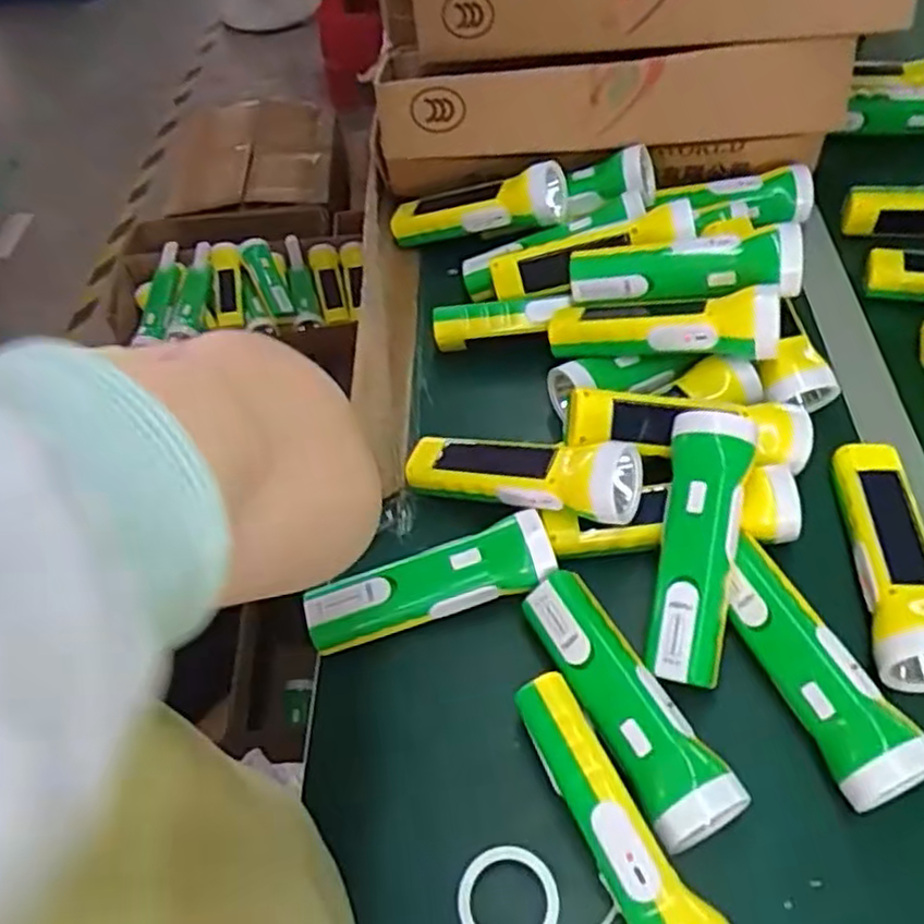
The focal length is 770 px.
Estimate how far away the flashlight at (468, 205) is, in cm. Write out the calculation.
Edges: (393, 239), (567, 186)
True size ≈ 16.7 cm
Size in the image = √((567 − 393)² + (239 − 186)²) = 182 px
Depth = focal length × true size ÷ size in the image = 770 × 16.7 ÷ 182 = 70.7 cm
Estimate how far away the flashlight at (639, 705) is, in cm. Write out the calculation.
Edges: (544, 576), (716, 832)
True size ≈ 18.2 cm
Size in the image = √((716 − 544)² + (832 − 576)²) = 308 px
Depth = focal length × true size ÷ size in the image = 770 × 18.2 ÷ 308 = 45.5 cm
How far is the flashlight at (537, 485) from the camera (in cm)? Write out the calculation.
Edges: (404, 477), (643, 485)
True size ≈ 16.7 cm
Size in the image = √((643 − 404)² + (485 − 477)²) = 239 px
Depth = focal length × true size ÷ size in the image = 770 × 16.7 ÷ 239 = 53.8 cm
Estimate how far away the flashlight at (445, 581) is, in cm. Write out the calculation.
Edges: (308, 633), (550, 541)
True size ≈ 17.1 cm
Size in the image = √((550 − 308)² + (633 − 541)²) = 259 px
Depth = focal length × true size ÷ size in the image = 770 × 17.1 ÷ 259 = 50.8 cm
